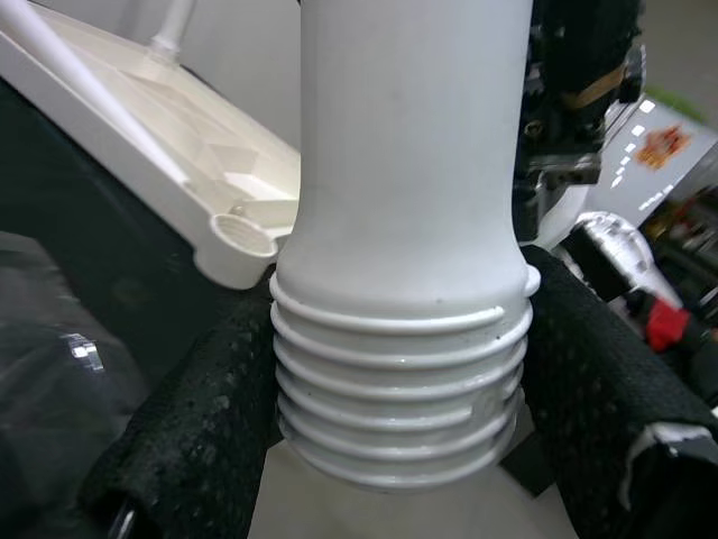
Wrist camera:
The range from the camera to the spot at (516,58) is 66 millimeters.
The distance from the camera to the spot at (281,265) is 76 millimeters.
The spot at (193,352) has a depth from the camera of 70 millimeters.
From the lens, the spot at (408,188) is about 63 millimeters away.
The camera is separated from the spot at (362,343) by 66 millimeters.
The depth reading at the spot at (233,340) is 72 millimeters.
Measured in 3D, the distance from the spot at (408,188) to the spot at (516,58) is 25 millimeters.
